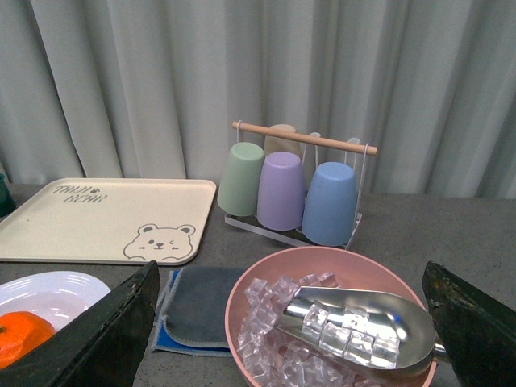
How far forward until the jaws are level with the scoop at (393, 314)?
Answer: 13.6 centimeters.
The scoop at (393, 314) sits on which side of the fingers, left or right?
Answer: Right.
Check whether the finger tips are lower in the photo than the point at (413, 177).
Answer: Yes.
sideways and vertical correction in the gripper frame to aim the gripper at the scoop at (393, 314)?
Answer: Right 12.2 centimeters / down 18.3 centimeters.
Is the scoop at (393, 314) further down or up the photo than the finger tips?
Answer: Down.
